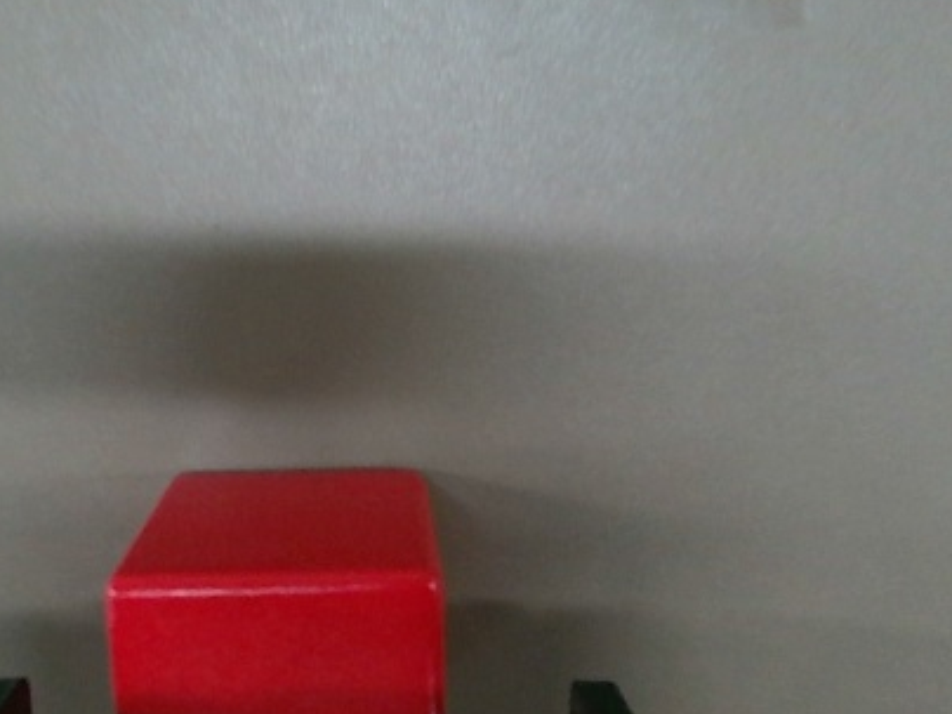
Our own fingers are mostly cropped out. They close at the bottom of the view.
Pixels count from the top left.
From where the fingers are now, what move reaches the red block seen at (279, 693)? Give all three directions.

0.002 m to the left, then 0.015 m up, then 0.028 m back

